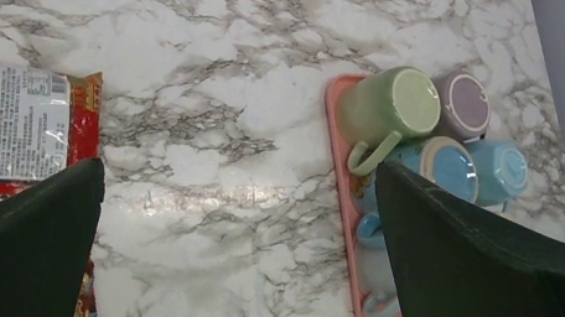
If a pan meant to centre the green mug went the wrong way, which edge of the view would the green mug drift toward, left or right?
(A) left
(B) right
B
Swinging the camera right or left would put the green mug closer to the centre of view. Which is it?
(A) left
(B) right
B
